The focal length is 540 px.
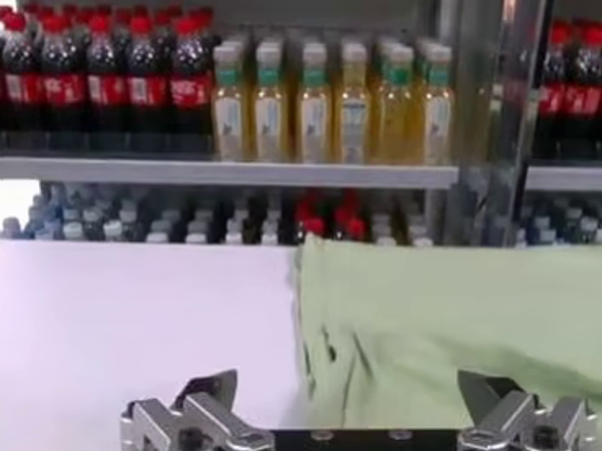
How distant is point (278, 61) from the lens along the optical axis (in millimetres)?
928

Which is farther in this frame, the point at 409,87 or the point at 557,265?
the point at 409,87

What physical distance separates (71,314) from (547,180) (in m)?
0.849

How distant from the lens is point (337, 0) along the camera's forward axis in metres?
1.202

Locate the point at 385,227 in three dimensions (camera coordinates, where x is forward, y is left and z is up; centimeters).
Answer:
(108.1, -17.0, -0.6)

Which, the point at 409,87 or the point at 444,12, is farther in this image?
the point at 444,12

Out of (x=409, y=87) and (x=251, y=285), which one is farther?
(x=409, y=87)

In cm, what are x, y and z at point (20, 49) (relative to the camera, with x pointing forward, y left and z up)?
(92.2, 46.7, 29.2)

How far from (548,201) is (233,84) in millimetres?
735

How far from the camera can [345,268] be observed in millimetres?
411

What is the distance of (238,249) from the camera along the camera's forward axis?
1.439ft

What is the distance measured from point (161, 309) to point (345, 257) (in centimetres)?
15.1

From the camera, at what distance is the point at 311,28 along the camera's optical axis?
1212mm

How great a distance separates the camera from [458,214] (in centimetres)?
96.6

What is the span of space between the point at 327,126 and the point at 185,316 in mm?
659

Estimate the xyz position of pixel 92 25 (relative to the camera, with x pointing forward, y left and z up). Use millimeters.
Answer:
(920, 346, 332)

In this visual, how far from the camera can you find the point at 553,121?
0.951 meters

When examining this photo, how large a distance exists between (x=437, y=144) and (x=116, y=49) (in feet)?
1.871

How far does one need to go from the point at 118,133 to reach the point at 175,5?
0.396 meters

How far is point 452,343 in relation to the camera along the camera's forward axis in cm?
32.1

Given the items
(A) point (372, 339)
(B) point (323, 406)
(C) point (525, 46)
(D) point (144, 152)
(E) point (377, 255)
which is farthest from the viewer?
(D) point (144, 152)

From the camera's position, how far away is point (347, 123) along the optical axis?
94.6 cm

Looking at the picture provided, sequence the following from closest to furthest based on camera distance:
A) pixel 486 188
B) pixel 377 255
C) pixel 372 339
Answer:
pixel 372 339
pixel 377 255
pixel 486 188
